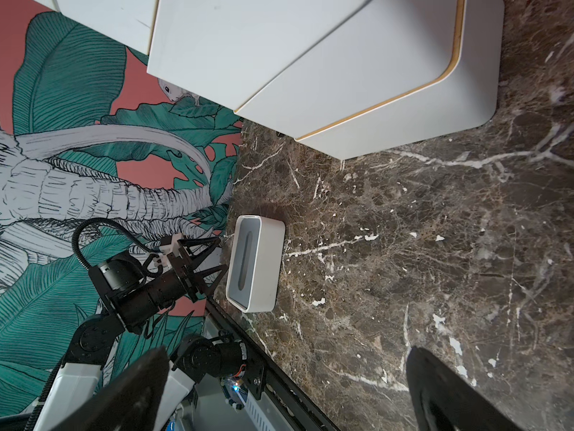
Does the grey-lidded tissue box located at x=259, y=232 appear on the right-hand side relative to the gripper? Write 1 for yes and 0 for no.
=> 0
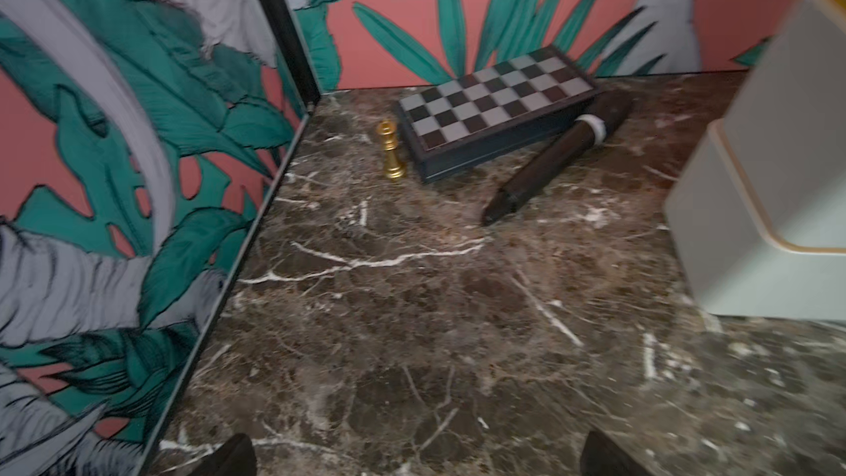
Does the checkered chessboard case located at x=473, y=118 appear on the right-hand side relative to the gripper? Write 1 for yes and 0 for no.
=> 1
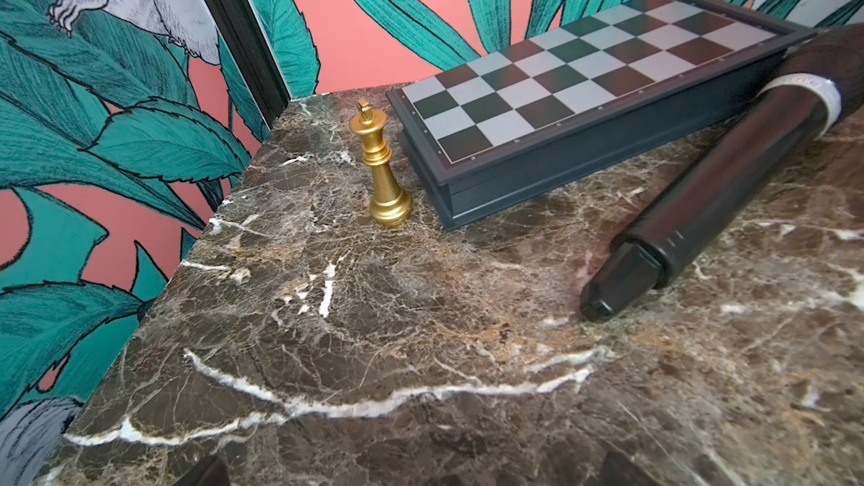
Does the checkered chessboard case located at x=600, y=89 appear on the right-hand side relative to the gripper? Write 1 for yes and 0 for no.
=> 1
